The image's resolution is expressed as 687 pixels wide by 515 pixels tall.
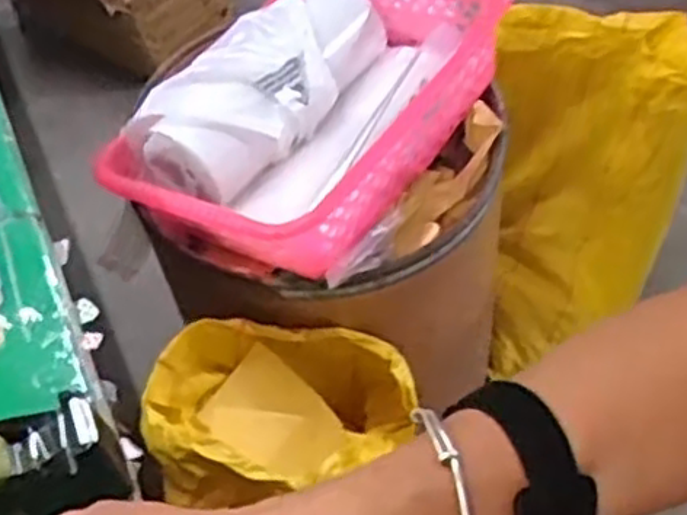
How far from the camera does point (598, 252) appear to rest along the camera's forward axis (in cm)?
109.1

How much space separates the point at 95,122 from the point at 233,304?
0.747m

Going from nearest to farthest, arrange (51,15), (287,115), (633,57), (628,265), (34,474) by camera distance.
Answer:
1. (34,474)
2. (287,115)
3. (633,57)
4. (628,265)
5. (51,15)

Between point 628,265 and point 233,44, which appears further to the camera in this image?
point 628,265

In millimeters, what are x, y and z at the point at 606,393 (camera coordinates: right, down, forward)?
(102, 53, 348)

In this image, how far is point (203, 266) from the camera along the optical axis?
784mm

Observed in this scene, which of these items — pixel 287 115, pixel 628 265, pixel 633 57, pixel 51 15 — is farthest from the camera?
pixel 51 15

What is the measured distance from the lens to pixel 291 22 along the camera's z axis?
0.811 meters

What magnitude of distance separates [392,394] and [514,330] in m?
0.355

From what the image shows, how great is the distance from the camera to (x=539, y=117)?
1.032m

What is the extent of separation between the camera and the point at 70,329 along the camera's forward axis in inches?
21.30

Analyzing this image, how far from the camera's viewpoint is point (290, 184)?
0.805 m

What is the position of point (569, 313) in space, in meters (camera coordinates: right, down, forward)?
(0.285, 0.070, 1.124)

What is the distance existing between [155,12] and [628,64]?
2.475 feet

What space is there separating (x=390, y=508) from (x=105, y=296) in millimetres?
975

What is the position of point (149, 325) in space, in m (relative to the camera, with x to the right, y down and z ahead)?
(-0.259, 0.089, 1.228)

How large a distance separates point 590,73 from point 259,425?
527 millimetres

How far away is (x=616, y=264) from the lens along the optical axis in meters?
1.094

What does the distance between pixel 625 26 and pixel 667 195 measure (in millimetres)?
201

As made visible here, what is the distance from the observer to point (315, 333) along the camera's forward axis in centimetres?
78.3

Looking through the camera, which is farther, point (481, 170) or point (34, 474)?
point (481, 170)

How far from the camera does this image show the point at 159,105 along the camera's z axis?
75.1 cm

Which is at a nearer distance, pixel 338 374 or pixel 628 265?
pixel 338 374
